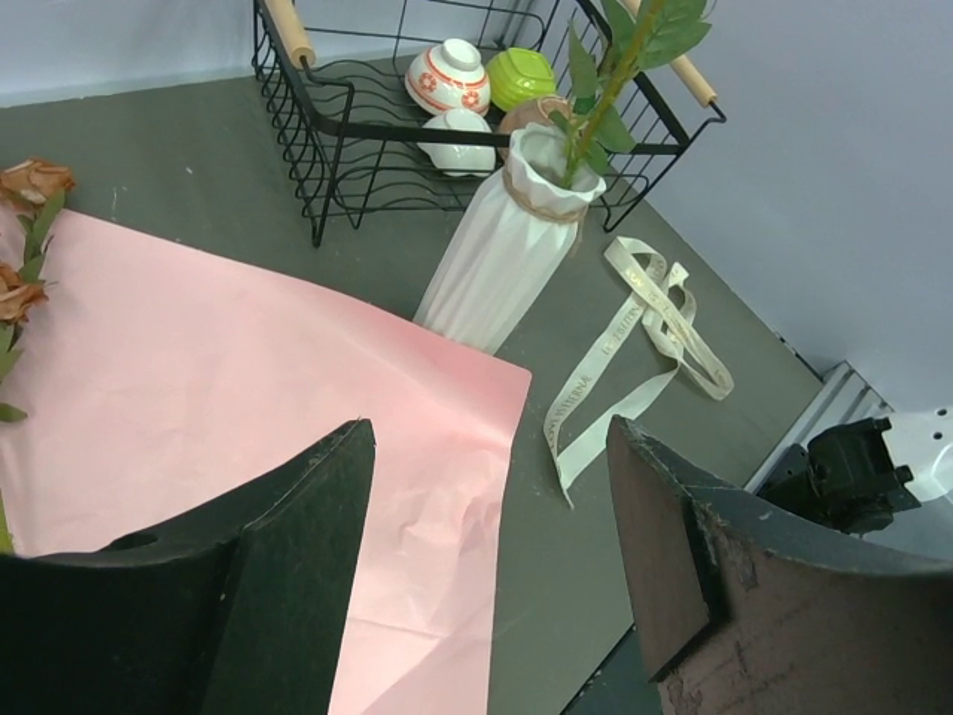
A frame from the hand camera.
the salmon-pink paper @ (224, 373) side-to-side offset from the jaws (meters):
left: 0.215
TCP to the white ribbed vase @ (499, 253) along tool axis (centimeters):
23.9
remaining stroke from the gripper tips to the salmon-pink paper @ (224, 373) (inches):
8.3
